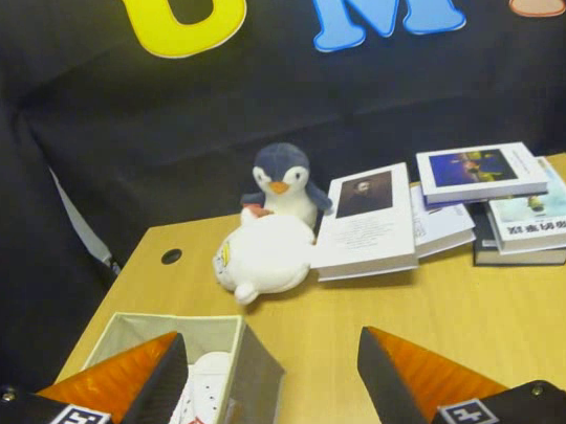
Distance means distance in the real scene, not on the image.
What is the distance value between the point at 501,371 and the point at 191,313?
53.7cm

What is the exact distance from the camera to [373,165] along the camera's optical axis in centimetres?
84.0

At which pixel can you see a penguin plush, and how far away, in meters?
(283, 179), 0.595 meters

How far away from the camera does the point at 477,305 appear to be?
0.427 m

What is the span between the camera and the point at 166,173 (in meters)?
0.913

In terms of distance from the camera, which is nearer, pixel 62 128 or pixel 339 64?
pixel 339 64

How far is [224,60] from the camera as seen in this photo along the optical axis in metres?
0.716

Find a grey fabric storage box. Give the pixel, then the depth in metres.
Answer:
(246,421), 0.294 metres

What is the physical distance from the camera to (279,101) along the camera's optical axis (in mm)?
766

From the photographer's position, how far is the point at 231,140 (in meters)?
0.840

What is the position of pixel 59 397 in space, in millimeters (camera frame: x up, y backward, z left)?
(-72, -80, 74)

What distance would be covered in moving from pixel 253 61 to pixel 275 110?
146 mm

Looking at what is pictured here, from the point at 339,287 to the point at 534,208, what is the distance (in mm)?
367

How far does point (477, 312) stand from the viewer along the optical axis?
416 millimetres

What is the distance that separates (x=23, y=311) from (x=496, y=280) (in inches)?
44.94

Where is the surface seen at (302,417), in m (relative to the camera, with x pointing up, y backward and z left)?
(-0.308, -0.374, -0.028)

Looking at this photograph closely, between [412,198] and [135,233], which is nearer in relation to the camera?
[412,198]

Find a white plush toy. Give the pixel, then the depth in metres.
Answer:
[266,252], 0.546 metres

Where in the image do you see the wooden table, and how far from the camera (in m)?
[534, 337], 0.340 m

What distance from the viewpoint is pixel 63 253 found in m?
0.920

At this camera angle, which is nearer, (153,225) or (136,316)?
(136,316)
